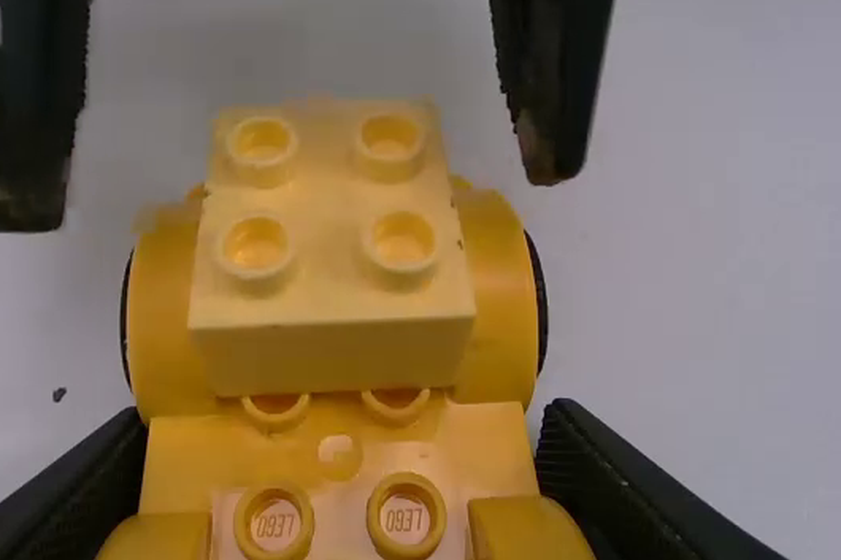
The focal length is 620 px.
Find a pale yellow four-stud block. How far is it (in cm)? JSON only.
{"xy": [335, 240], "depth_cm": 7.6}
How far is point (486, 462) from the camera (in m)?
0.080
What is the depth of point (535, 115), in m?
0.075
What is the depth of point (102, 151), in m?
0.137
